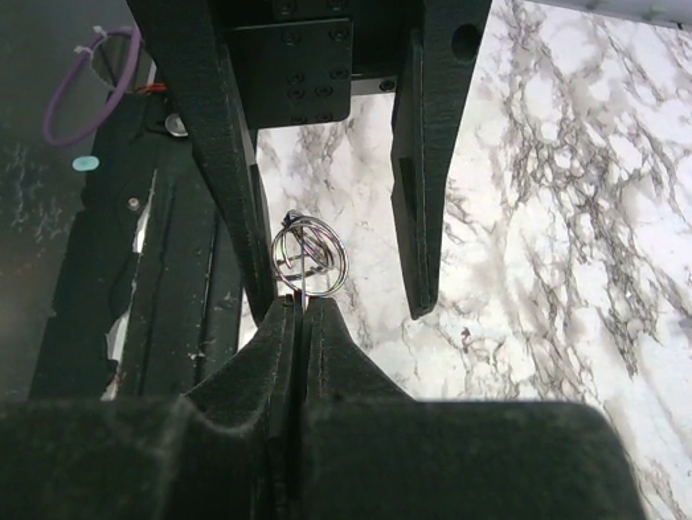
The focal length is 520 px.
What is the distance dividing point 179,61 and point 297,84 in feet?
0.179

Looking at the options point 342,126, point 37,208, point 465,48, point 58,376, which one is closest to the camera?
point 465,48

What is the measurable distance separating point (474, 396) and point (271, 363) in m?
0.408

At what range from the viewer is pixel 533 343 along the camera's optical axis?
50.3 centimetres

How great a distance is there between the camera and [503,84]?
657 mm

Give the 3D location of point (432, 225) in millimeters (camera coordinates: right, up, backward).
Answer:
(25, 10, -151)

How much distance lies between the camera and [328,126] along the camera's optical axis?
0.568 meters

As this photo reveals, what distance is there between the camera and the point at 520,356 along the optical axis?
493 mm

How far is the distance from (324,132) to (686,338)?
435 millimetres

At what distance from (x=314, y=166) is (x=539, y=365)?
0.969 feet

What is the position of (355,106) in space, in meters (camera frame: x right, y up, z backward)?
(0.010, 0.175, -0.587)

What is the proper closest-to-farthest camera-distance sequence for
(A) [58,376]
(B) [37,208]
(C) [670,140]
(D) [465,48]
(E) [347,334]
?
(E) [347,334], (D) [465,48], (A) [58,376], (B) [37,208], (C) [670,140]

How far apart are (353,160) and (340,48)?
15.53 inches

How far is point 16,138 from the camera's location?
0.480 m

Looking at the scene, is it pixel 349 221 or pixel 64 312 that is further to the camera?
pixel 349 221

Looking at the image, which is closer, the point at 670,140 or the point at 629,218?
the point at 629,218

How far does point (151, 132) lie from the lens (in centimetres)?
51.4

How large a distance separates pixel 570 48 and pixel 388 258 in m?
0.453

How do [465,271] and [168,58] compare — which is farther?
[465,271]

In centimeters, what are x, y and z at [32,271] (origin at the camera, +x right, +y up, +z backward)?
(-26.6, -1.0, -43.1)

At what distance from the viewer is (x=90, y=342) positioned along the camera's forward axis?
41.6cm

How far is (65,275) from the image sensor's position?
0.435 meters

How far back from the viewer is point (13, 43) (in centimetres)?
52.8
